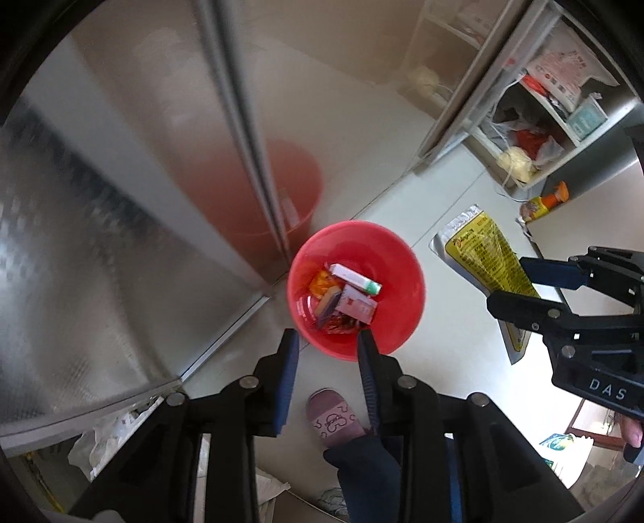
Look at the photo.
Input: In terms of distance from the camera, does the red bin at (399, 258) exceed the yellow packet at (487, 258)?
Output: yep
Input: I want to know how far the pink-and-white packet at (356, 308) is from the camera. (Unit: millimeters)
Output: around 500 mm
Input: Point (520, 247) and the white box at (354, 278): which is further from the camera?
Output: point (520, 247)
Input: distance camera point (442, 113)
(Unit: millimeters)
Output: around 361 mm
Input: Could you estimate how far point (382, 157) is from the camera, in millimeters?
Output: around 363 mm
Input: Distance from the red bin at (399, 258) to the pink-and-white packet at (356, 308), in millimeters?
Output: around 152 mm
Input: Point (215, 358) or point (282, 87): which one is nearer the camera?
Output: point (282, 87)
